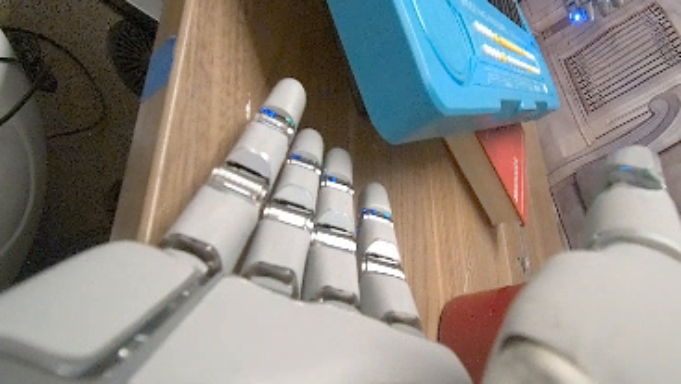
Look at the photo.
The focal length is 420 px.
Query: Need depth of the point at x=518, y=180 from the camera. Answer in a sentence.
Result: The camera depth at the point at x=518, y=180 is 44.2cm.
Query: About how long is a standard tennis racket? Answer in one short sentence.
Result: A standard adult tennis racket is about 69 centimetres (27 inches) long.
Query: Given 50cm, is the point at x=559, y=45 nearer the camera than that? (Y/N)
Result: N
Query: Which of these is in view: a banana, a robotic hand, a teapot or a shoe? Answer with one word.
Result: Hand
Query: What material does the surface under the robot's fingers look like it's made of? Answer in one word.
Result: Wood
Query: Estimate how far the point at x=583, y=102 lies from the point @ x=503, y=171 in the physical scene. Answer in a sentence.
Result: The distance of the point @ x=503, y=171 from the point at x=583, y=102 is about 51.0cm.
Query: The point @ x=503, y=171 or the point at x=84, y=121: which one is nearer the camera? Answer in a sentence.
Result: Between the point @ x=503, y=171 and the point at x=84, y=121, the lens is nearest to the point @ x=503, y=171.
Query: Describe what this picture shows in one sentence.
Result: A white robotic hand with jointed fingers reaches over a wooden surface that holds a bright blue plastic object and some red items.
